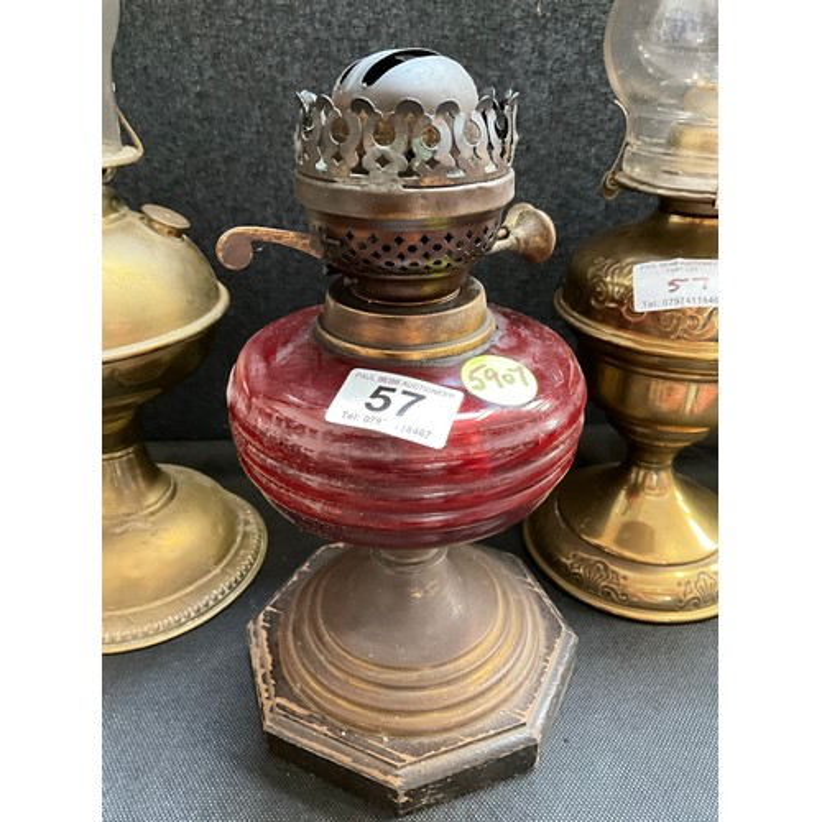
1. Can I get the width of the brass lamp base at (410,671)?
Looks like 5.6 inches.
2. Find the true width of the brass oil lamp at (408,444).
It measures about 5.3 inches.
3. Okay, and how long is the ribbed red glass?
Maybe 5.2 inches.
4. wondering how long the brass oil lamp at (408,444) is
My estimate is 11.9 inches.
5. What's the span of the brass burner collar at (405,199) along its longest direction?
around 3.1 inches
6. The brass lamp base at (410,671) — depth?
Looks like 21.1 inches.
